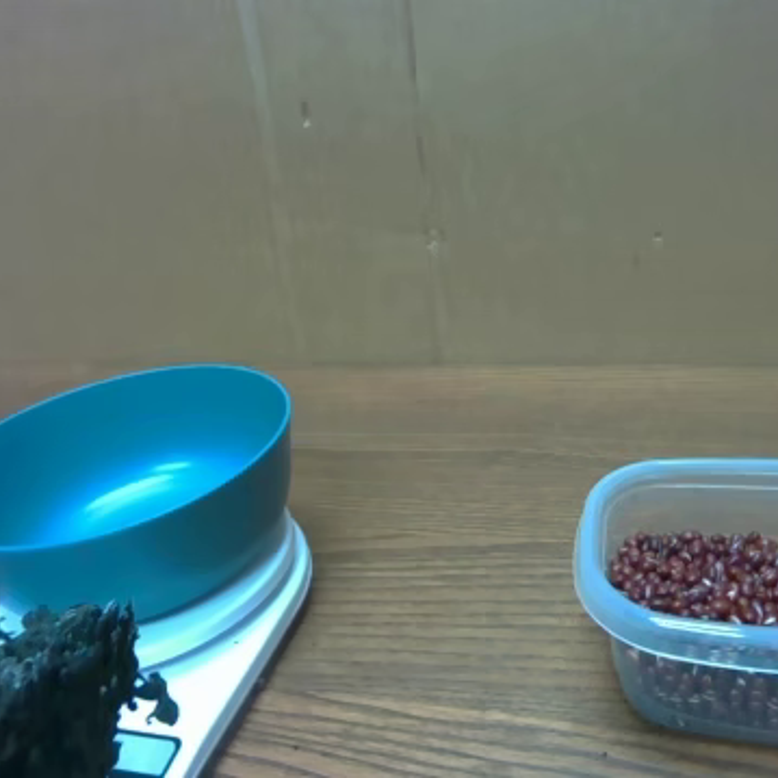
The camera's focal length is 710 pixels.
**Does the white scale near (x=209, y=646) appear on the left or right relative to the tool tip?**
left

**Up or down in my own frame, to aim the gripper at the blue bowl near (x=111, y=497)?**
down

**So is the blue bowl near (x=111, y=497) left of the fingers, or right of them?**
left

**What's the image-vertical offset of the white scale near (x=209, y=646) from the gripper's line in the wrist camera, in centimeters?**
16.8 cm down

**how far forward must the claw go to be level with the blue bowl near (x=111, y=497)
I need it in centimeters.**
about 26.2 cm

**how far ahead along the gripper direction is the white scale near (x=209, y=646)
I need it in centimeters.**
about 16.6 cm

